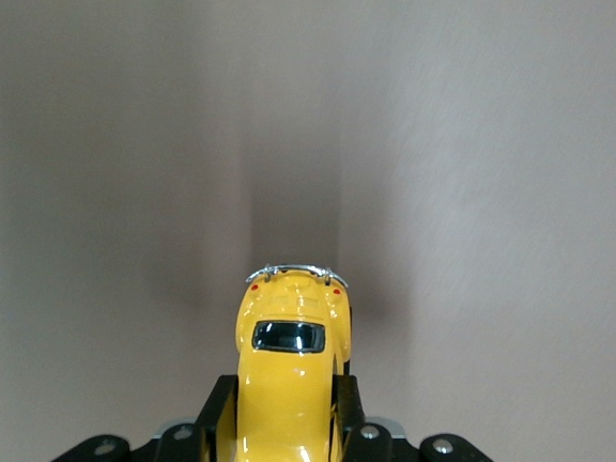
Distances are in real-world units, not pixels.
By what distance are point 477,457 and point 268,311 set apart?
0.264 ft

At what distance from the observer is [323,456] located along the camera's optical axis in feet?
0.48

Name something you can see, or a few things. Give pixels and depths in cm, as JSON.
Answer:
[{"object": "car", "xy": [288, 345], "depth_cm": 14.7}]

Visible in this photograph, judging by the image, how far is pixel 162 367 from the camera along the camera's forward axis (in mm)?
234

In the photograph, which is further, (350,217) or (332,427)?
(350,217)

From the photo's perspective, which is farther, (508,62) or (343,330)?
(508,62)

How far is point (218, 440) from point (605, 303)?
0.620 feet

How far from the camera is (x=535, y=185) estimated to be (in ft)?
0.65

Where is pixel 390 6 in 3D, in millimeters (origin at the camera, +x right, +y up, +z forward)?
(40, 107, 199)

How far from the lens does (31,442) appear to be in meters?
0.25

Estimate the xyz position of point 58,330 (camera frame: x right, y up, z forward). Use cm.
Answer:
(-14.6, -5.9, 24.1)

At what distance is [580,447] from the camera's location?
8.08 inches

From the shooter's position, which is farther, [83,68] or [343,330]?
[83,68]

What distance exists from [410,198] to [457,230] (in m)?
0.03

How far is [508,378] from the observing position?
0.680 feet

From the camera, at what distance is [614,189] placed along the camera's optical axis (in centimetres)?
19.3

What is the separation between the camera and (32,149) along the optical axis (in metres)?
0.23

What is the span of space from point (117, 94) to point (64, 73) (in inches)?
1.27
